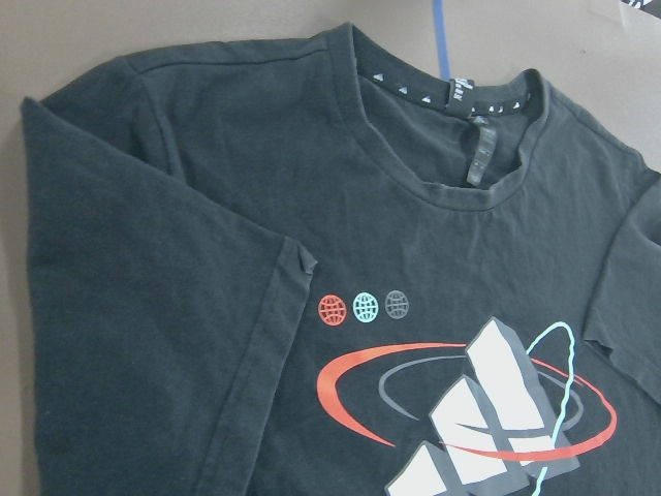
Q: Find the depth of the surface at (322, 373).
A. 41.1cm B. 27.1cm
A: B
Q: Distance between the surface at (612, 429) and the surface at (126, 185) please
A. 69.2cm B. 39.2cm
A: B
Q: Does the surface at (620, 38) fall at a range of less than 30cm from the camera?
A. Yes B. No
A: B
